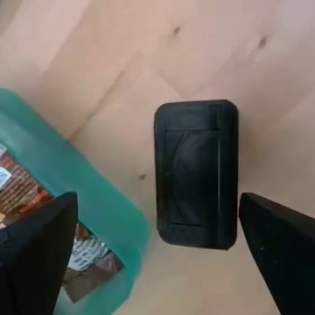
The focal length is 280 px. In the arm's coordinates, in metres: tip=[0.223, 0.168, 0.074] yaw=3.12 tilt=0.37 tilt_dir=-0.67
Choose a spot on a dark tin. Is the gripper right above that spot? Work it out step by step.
Dark tin: pixel (194, 173)
Where the gripper would land: (158, 208)
Offset right in the picture ≈ 0.014 m
Offset up in the picture ≈ 0.014 m
Picture right, in the arm's axes = (cos(yaw), sin(yaw)) = (cos(3.12), sin(3.12)) = (-1.000, 0.022)
Picture up, in the arm's axes = (-sin(yaw), cos(yaw)) = (-0.022, -1.000)
Move = offset right × picture right + offset up × picture up = 0.014 × (-1.000, 0.022) + 0.014 × (-0.022, -1.000) = (-0.014, -0.014) m
Target = tip + move = (0.223, 0.168) + (-0.014, -0.014) = (0.209, 0.154) m
Length of the move = √((-0.014)² + (-0.014)²) = 0.01980 m
Lined up (within 0.02 m)? 0.01980 < 0.02, so yes
